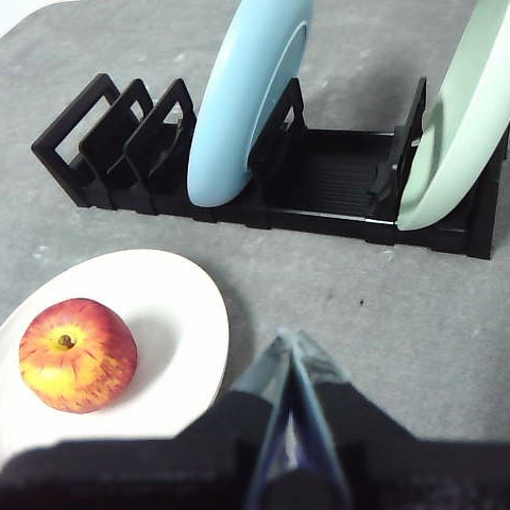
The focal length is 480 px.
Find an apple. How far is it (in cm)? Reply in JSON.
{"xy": [77, 347], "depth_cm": 30.5}
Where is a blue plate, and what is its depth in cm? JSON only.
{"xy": [258, 58], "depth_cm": 28.7}
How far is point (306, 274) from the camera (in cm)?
37.6
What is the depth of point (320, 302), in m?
0.357
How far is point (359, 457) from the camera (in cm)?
6.2
